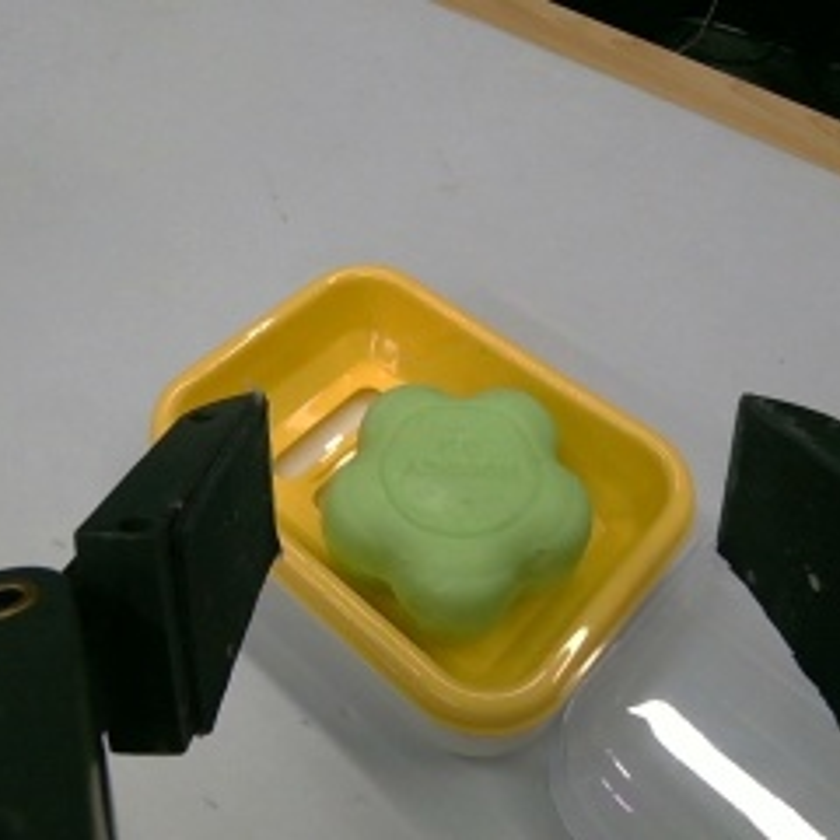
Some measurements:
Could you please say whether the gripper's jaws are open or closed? The gripper's jaws are open.
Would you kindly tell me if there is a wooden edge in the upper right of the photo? Yes, there is.
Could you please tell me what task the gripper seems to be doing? The gripper seems to be picking up or placing a soap bar at a soap dish.
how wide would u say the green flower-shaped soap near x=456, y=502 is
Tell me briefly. About 2.5 inches, judging by the image.
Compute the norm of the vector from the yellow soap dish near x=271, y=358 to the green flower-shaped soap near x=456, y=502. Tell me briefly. Estimated: 3.2 inches.
